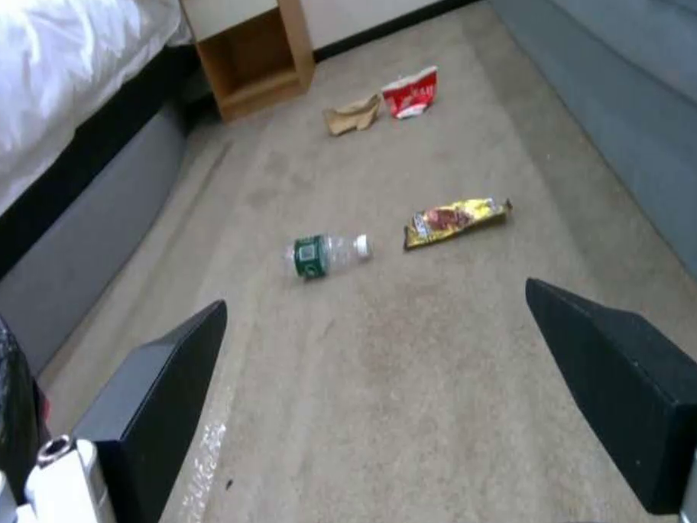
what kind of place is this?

it looks like a bedroom, with a bed along one side.

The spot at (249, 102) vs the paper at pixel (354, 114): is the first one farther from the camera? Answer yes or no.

Yes.

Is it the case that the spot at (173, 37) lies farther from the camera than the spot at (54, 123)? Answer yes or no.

Yes.

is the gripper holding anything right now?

no, nothing

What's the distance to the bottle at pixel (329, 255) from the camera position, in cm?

76.4 centimeters.

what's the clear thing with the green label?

it's a plastic bottle with a white cap.

